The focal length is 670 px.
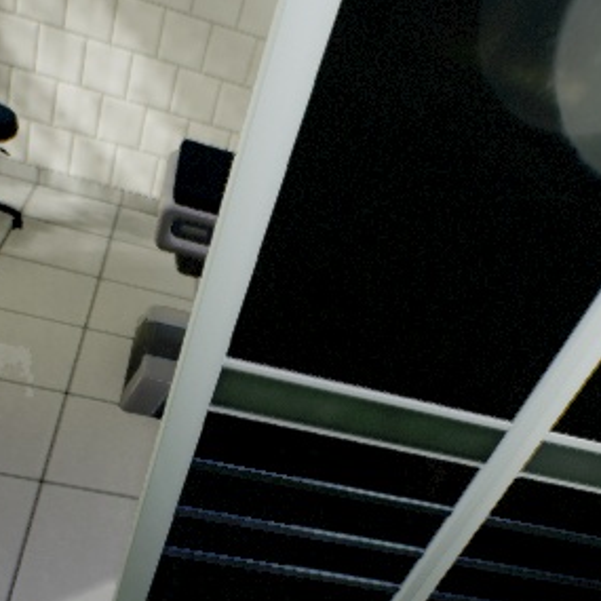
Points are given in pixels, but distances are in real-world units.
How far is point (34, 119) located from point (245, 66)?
123cm

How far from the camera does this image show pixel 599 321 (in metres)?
1.30

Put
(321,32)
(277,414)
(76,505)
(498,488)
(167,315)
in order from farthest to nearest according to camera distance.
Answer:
(167,315)
(76,505)
(498,488)
(277,414)
(321,32)

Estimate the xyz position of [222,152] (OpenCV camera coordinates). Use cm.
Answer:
(-32, -55, 279)

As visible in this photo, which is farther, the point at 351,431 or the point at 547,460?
the point at 547,460

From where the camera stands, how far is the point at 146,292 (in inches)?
135

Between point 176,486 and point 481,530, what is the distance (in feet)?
2.42

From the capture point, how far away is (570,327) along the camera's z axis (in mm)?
1331

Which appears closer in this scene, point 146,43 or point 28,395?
point 28,395

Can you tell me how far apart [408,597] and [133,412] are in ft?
4.40

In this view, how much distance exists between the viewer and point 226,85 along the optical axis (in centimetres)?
406

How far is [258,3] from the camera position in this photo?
3905 millimetres

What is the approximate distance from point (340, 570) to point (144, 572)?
483 mm

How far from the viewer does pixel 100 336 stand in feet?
9.66

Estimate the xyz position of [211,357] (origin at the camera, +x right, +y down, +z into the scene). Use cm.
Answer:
(-17, 11, 124)

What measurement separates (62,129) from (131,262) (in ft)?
3.21

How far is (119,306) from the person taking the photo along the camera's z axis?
322cm

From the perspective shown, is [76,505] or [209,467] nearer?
[209,467]

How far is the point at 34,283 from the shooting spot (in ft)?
10.3

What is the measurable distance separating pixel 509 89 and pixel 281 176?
358 millimetres

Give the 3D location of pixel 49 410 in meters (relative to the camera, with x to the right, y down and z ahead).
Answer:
(-0.93, 0.41, 2.40)

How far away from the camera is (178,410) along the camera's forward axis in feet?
4.22

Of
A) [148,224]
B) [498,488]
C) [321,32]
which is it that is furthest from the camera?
[148,224]
